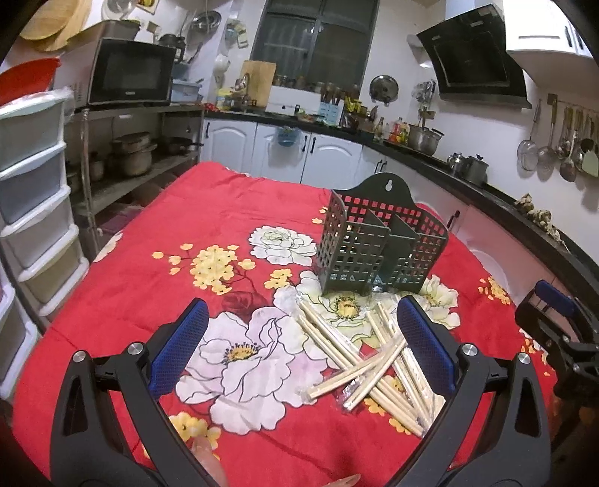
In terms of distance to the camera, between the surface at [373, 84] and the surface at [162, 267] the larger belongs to the surface at [373, 84].
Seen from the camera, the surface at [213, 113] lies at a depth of 146 cm.
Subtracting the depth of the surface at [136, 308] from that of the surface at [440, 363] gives -14 cm.
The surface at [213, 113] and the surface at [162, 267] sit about 161 cm from each other.
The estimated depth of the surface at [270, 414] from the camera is 15 cm.
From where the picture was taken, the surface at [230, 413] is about 14 cm away.
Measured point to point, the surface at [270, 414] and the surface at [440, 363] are 15 cm apart.
